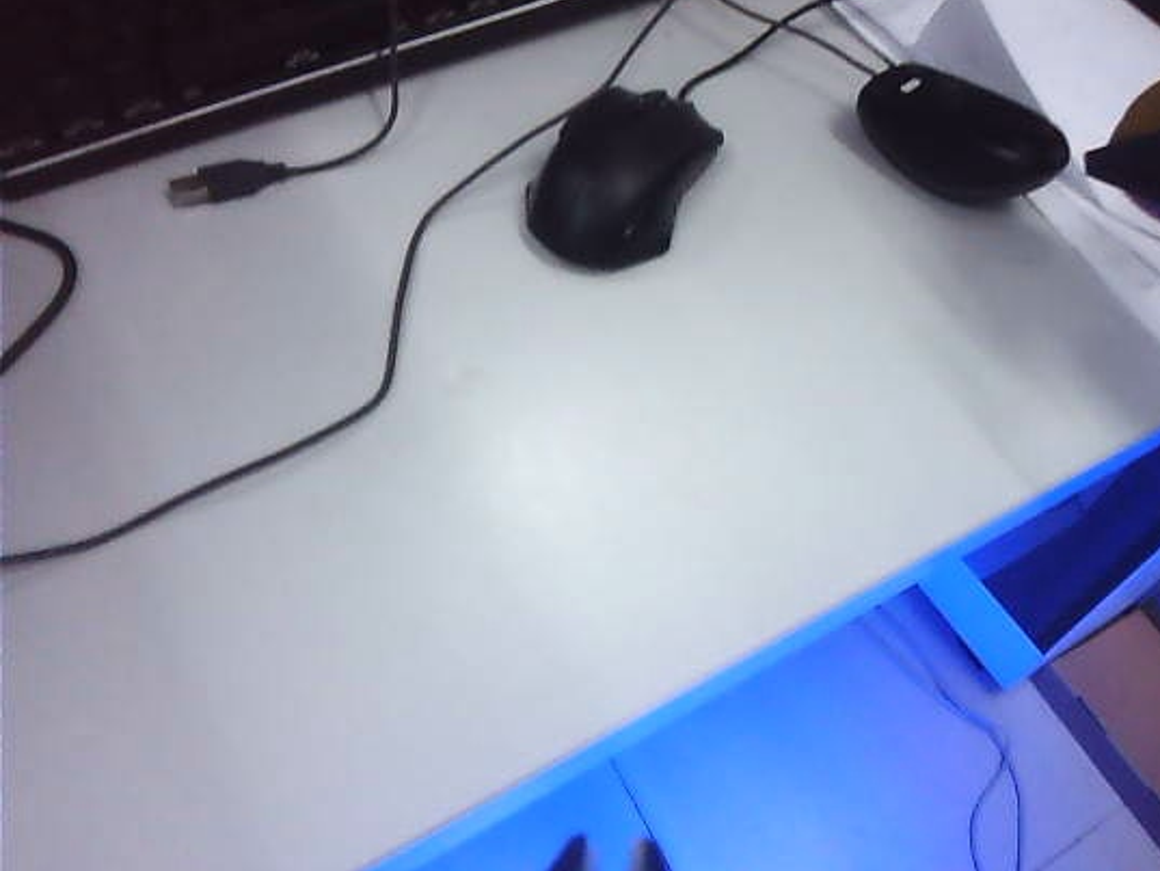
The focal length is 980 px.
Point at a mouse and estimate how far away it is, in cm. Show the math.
Location: (631, 150)
Edges: (556, 144), (677, 206)
Size in the image = sqrt((677 - 556)^2 + (206 - 144)^2) = 136 px
True size ≈ 5.7 cm
Depth = focal length * true size / size in the image = 980 * 5.7 / 136 = 41.1 cm
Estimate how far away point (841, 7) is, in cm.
58.1
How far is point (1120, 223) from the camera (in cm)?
51.2
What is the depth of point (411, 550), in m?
0.329
